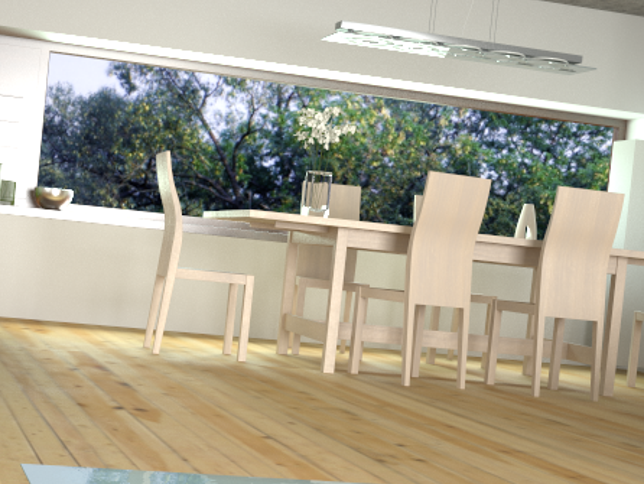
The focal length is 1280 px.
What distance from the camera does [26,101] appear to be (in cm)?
817

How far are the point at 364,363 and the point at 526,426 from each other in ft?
7.61

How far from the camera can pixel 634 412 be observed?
236 inches

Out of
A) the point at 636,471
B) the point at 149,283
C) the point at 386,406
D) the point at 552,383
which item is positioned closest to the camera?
the point at 636,471

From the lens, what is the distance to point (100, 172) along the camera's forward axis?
8.40m

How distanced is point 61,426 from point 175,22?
16.0ft

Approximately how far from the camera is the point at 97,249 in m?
7.97

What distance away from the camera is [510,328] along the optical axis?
8905mm

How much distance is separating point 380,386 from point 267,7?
328cm

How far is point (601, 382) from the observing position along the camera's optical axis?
6.75 m

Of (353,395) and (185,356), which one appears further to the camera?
(185,356)

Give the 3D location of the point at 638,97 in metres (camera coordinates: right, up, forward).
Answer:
(2.19, 1.00, 9.18)

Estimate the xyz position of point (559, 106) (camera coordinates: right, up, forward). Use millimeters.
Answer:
(1648, 945, 9181)

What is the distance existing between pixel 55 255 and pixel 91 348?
179 centimetres

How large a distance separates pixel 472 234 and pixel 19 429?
3254mm

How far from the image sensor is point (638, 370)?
29.9ft

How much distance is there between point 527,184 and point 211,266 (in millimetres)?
2545

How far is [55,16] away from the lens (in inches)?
310

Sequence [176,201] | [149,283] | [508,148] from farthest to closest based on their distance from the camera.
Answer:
[508,148]
[149,283]
[176,201]

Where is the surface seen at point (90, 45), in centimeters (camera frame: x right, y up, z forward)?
(-150, 128, 825)

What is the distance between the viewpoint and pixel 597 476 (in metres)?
3.85

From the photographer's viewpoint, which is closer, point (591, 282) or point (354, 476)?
point (354, 476)

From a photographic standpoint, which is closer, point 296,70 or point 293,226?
point 293,226
